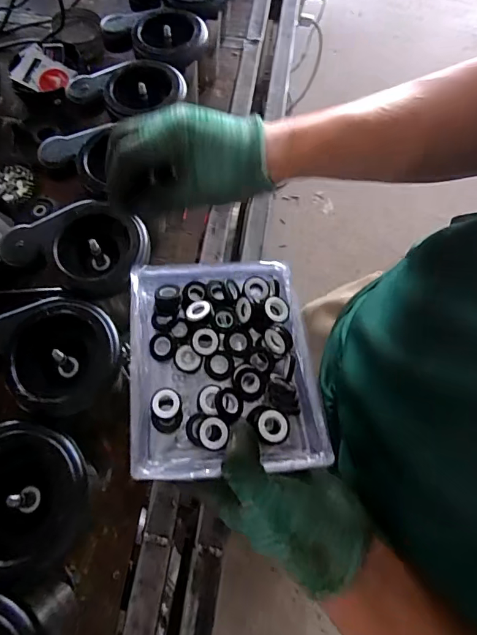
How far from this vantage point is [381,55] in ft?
6.572

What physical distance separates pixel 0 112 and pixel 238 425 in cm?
75.0

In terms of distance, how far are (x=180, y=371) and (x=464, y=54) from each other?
7.864 ft

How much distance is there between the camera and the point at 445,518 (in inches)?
11.88

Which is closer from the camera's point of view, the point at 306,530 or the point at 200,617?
the point at 306,530

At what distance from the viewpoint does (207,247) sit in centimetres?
67.3

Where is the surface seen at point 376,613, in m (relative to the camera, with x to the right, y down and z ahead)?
(0.079, 0.174, 0.323)

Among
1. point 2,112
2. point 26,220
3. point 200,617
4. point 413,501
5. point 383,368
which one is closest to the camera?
point 413,501

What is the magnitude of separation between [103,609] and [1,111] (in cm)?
79.3

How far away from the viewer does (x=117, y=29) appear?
0.587 meters

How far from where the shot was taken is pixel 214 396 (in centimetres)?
38.0

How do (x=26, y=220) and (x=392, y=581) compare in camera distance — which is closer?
(x=392, y=581)

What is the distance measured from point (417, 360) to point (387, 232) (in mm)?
1281

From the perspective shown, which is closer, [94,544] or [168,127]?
[168,127]

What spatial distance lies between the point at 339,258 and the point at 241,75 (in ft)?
2.972

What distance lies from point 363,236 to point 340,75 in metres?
1.028

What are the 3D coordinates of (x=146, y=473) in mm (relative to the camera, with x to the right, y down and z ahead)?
(-69, 107, 335)

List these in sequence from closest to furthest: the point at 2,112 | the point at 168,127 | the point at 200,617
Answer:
the point at 168,127, the point at 200,617, the point at 2,112

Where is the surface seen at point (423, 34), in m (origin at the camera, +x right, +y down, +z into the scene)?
(0.858, -1.330, 1.966)

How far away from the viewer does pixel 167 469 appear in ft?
1.118

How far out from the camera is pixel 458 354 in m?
0.291

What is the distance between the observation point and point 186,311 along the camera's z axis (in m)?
0.400

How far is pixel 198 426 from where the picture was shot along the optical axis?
37.3 cm
